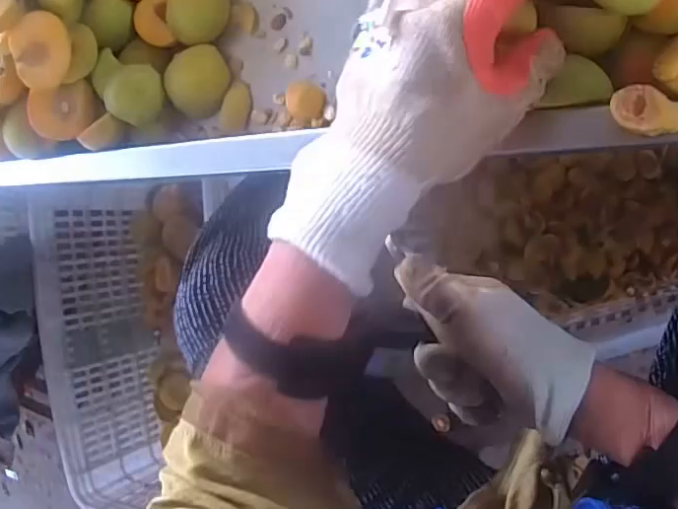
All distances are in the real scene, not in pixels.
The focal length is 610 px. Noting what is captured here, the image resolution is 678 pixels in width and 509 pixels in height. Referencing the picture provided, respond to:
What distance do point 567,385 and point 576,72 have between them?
185 millimetres

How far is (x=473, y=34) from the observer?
27.4cm

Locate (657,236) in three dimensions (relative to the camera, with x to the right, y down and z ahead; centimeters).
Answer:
(36.8, -1.2, 63.5)

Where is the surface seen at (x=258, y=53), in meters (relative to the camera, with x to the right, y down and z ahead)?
(-0.070, -0.164, 0.482)

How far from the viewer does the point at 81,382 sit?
2.881 ft

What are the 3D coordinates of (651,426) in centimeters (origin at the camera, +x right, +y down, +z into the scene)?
(17.0, 10.3, 29.9)

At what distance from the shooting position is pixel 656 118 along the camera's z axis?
29.7 centimetres

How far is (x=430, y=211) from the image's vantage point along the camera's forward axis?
0.73 m

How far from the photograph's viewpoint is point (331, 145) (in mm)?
305

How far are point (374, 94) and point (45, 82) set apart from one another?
0.34 meters

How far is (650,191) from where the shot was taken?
2.054ft

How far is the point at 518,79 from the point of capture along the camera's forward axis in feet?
0.95

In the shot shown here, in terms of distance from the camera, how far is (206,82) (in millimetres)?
490

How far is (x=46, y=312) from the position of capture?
81.3 centimetres
